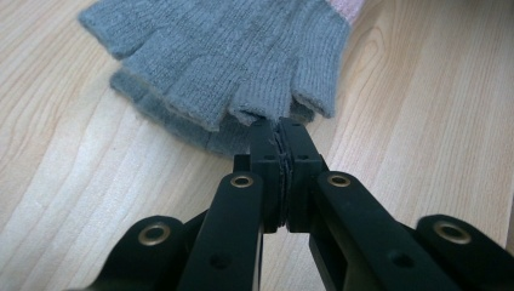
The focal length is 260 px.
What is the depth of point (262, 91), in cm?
11.5
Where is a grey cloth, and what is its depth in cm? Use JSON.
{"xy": [233, 61], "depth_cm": 12.3}
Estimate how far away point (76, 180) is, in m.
0.136
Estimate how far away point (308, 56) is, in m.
0.132
